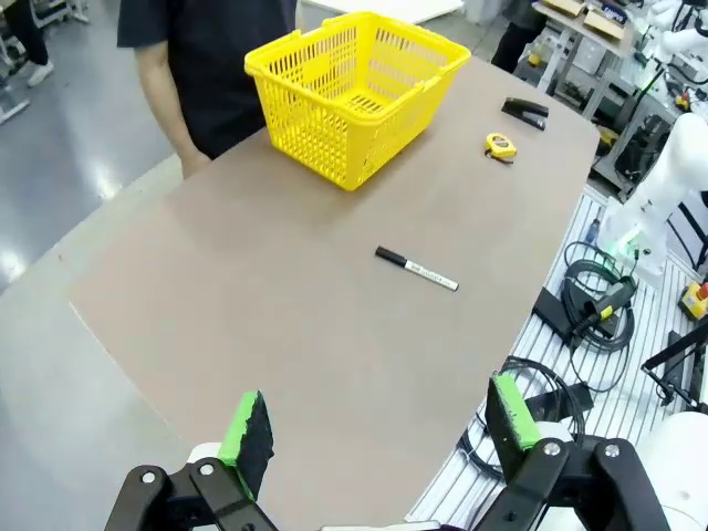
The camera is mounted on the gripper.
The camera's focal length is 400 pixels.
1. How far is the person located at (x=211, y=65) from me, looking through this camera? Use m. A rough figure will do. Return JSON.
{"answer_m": 0.71}
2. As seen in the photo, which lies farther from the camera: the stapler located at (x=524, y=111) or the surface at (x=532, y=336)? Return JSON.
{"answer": "stapler located at (x=524, y=111)"}
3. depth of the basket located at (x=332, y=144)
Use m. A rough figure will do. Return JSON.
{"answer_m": 0.59}
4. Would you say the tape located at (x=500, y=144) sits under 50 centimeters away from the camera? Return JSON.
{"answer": false}
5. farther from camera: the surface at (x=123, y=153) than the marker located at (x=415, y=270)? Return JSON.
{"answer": true}
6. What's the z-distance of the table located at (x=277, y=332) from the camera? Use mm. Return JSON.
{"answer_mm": 529}
